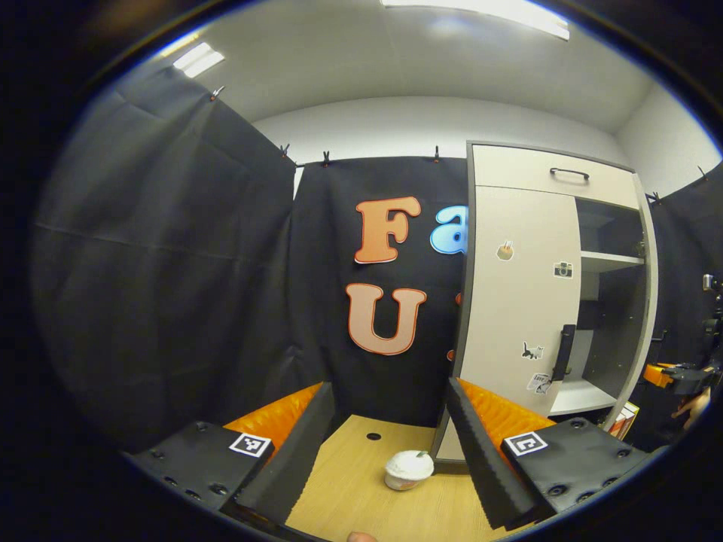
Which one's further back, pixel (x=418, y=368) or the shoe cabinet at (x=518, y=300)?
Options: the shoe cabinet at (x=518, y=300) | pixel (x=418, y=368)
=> pixel (x=418, y=368)
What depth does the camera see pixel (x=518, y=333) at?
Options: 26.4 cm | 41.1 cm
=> 41.1 cm
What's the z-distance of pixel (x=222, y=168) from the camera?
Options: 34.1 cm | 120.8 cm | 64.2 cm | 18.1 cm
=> 64.2 cm
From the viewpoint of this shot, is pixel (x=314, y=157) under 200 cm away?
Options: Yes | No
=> Yes
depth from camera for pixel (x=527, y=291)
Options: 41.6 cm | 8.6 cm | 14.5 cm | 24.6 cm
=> 41.6 cm
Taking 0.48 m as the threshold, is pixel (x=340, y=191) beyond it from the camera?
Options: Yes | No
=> Yes
